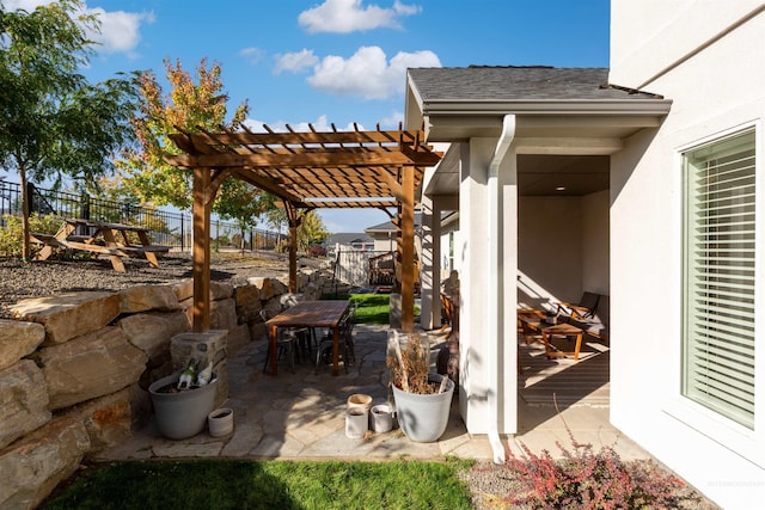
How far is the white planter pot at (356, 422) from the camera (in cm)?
344.3
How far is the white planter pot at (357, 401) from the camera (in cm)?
368.9
